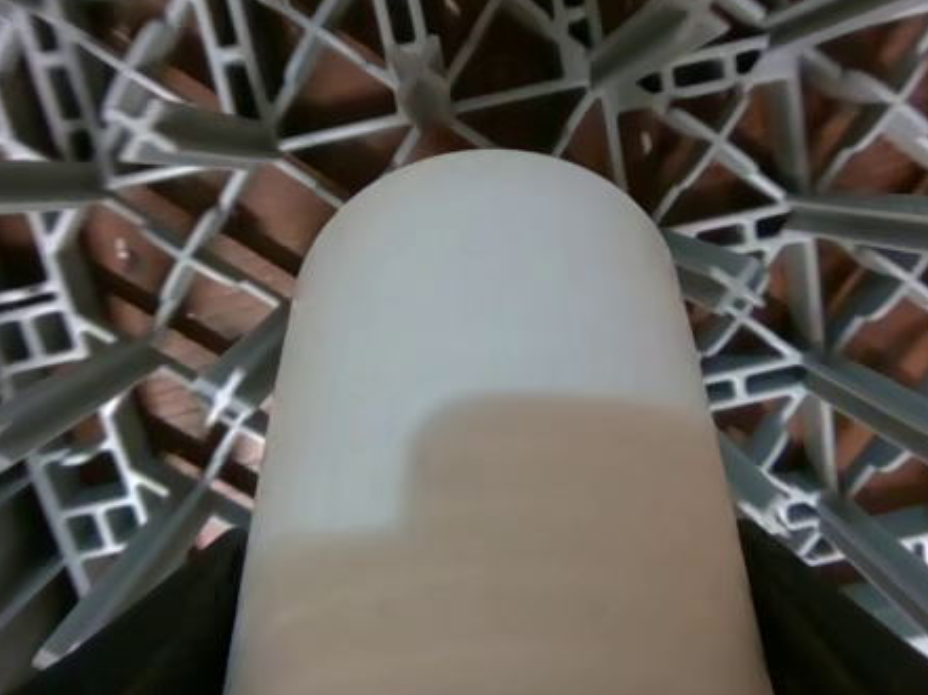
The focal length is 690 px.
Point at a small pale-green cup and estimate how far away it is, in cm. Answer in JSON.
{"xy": [495, 445], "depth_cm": 7.4}
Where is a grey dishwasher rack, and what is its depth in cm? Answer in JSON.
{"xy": [66, 276], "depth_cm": 20.8}
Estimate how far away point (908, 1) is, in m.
0.146
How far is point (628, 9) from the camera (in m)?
0.203
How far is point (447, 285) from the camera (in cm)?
8.6
